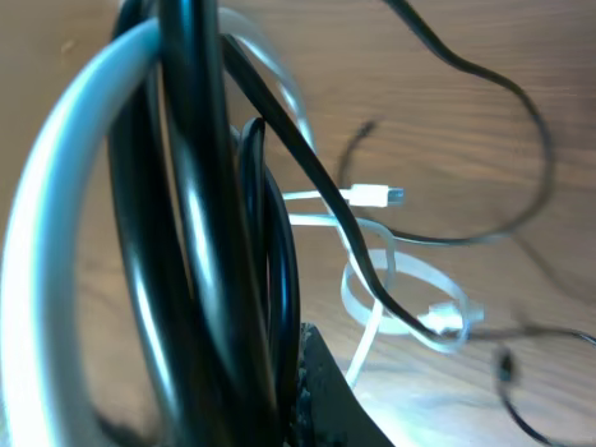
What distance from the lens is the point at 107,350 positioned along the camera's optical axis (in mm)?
566

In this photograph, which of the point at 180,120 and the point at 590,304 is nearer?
the point at 180,120

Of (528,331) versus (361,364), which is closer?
(528,331)

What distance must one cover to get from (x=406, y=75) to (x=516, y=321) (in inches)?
10.27

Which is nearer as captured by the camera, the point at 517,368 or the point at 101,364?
the point at 517,368

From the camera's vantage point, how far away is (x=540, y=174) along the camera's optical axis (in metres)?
0.369

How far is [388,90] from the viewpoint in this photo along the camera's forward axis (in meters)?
0.453

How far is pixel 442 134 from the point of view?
0.415m

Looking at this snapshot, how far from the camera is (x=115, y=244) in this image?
607 mm

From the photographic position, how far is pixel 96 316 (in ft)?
1.942

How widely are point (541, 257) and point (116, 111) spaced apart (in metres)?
0.371

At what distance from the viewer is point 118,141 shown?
0.218 feet

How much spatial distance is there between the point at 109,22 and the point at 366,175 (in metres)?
0.641

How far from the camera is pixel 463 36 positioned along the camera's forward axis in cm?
42.7

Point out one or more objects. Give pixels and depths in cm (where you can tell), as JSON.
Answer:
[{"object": "white plug", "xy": [375, 194], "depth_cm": 43.4}, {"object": "white strand", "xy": [49, 248]}]

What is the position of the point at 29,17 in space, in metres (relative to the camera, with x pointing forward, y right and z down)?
(0.748, -0.518, -0.399)

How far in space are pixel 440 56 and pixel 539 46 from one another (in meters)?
0.085

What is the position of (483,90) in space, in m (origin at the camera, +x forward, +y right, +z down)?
(0.407, 0.174, -0.127)
